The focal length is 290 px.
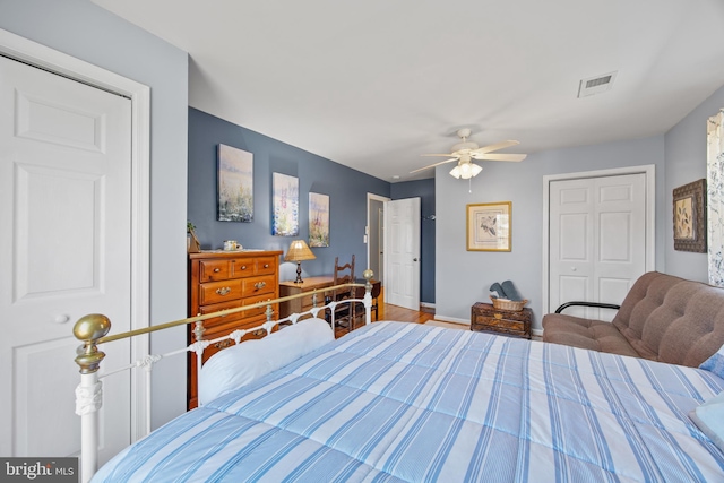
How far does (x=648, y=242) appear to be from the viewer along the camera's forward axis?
3240 mm

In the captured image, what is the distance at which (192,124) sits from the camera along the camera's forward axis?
99.2 inches

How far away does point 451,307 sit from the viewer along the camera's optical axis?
4348 millimetres

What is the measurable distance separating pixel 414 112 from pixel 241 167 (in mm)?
1766

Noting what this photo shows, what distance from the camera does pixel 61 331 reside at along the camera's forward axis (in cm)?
138

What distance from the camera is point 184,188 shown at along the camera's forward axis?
5.82 ft

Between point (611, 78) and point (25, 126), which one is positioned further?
point (611, 78)

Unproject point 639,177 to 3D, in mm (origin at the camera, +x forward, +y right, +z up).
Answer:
(3314, 3176, 737)

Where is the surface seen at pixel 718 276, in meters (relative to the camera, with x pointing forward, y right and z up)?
(2.03, 2.50, -0.25)

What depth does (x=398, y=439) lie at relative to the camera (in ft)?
2.62

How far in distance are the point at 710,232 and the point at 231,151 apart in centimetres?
398

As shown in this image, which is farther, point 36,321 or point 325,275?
point 325,275

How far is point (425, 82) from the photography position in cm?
211

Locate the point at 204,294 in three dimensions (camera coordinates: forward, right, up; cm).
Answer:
(206, -112, -38)

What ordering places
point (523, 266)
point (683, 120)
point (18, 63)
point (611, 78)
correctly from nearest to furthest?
point (18, 63) → point (611, 78) → point (683, 120) → point (523, 266)

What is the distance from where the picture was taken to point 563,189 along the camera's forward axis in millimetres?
3664

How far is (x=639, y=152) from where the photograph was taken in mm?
3285

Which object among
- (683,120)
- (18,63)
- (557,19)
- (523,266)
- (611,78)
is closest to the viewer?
(18,63)

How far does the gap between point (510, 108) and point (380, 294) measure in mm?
2732

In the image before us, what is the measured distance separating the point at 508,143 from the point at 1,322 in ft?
10.6

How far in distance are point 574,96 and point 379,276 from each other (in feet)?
14.4

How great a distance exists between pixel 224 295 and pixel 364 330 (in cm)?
114

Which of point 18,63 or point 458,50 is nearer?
point 18,63
